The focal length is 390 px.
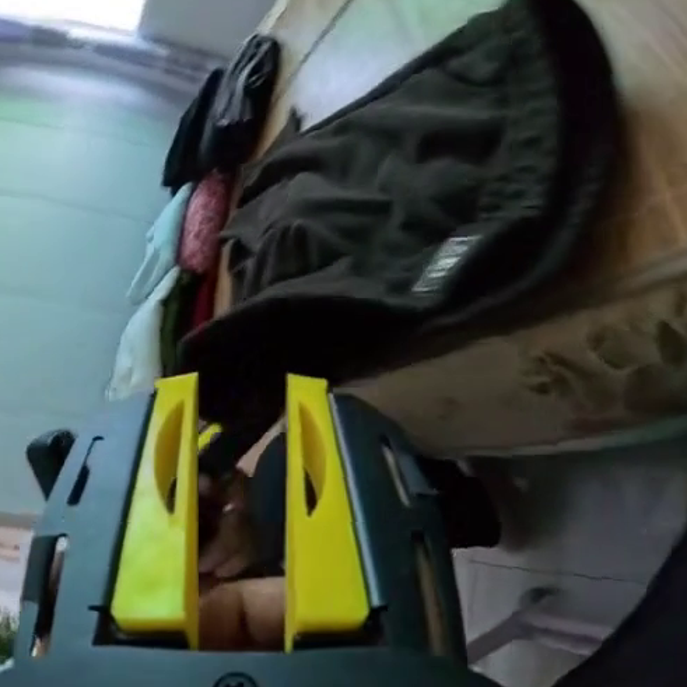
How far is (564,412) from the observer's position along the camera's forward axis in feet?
1.089

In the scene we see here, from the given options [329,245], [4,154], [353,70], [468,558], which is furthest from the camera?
[4,154]

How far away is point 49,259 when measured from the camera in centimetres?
185.7

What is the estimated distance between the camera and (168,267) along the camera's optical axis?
44.23 inches

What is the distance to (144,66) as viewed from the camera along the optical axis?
233.2 centimetres

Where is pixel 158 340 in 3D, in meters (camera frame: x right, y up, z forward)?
(-0.502, 0.018, 0.999)

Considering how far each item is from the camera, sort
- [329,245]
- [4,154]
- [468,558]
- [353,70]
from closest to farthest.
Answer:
[329,245], [353,70], [468,558], [4,154]

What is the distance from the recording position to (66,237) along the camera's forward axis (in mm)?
1951

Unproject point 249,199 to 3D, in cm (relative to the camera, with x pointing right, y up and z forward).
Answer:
(-21.4, 35.8, 92.3)

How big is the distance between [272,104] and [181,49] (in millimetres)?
2187

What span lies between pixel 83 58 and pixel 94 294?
2.038 meters

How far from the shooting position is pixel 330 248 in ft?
1.412

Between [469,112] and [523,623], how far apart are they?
2.782 feet

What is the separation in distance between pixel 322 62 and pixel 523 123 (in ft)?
2.270

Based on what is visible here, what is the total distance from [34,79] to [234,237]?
296.3 centimetres

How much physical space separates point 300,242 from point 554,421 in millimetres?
329

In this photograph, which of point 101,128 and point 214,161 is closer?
point 214,161

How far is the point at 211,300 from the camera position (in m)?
1.131

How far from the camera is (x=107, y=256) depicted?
2056 mm

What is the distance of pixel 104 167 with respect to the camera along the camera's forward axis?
2208mm

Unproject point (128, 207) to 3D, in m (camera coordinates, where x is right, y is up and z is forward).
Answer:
(-1.335, 0.931, 2.227)

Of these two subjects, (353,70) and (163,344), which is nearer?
(353,70)

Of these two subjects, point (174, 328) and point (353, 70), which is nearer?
point (353, 70)
